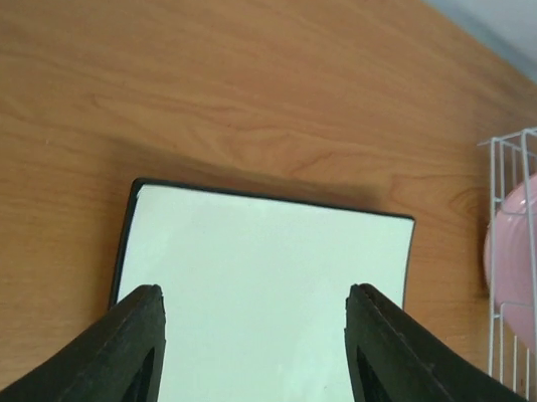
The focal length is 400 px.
Along the approach vector, what's the offset from the TCP to the pink plate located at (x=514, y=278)?
[A] 0.218 m
[B] 0.137 m
A
to reach the pink plate do the jaws go right?
[A] No
[B] Yes
B
